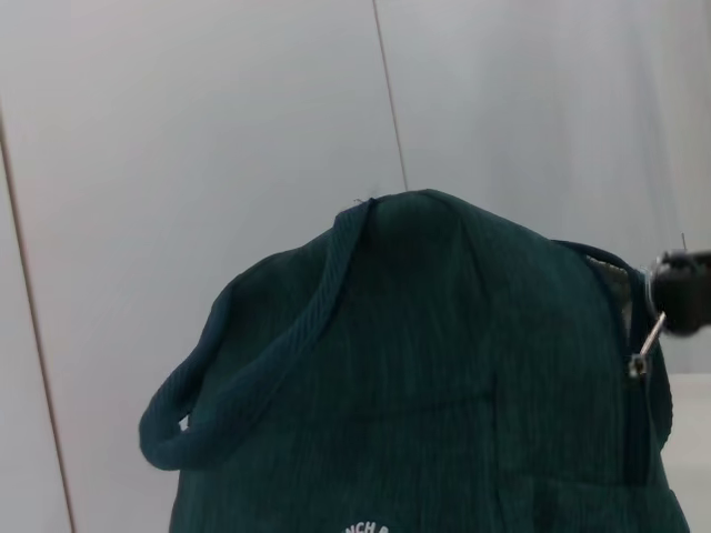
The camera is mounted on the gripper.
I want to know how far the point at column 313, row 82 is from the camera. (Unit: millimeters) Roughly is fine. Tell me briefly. Approximately 589 millimetres.
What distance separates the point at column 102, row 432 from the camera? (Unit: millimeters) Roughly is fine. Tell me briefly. I'd say 423 millimetres.
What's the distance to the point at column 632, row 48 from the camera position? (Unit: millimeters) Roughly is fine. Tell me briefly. Estimated at 1086 millimetres.
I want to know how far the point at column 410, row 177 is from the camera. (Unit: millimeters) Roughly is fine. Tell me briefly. Around 665 millimetres.
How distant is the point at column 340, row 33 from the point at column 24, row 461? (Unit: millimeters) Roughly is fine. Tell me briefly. Looks like 436 millimetres.
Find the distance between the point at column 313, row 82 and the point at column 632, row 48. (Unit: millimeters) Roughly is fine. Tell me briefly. Roughly 718 millimetres.
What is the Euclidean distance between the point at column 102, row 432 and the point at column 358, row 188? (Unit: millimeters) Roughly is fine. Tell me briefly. It's about 304 millimetres.
